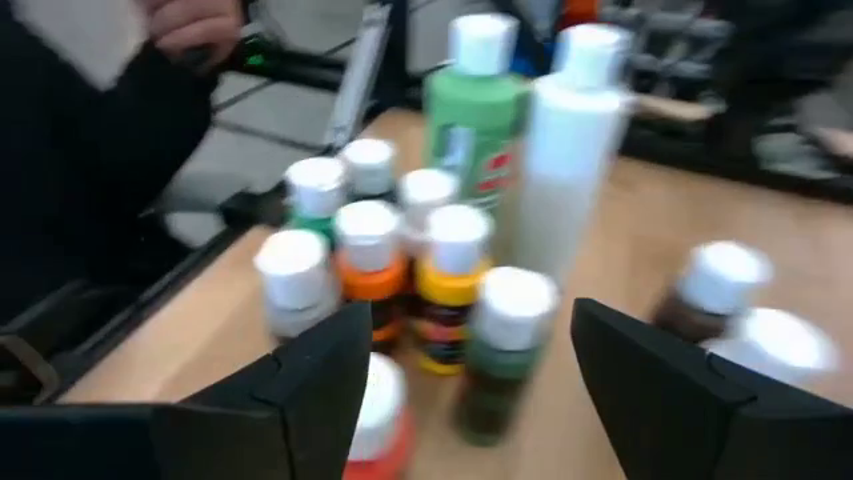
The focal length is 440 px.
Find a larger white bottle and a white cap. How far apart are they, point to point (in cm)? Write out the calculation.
Larger white bottle: at (581, 100), depth ~ 21.1 cm
White cap: at (484, 32), depth ~ 20.7 cm
Offset across the image ~ 5.7 cm
Depth offset = 21.1 - 20.7 = 0.4 cm
Total distance = sqrt(offset across the image**2 + depth offset**2) = sqrt(5.7**2 + 0.4**2) = 5.7 cm
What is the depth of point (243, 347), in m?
0.256
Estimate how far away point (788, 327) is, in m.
0.155
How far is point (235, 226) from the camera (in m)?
0.340
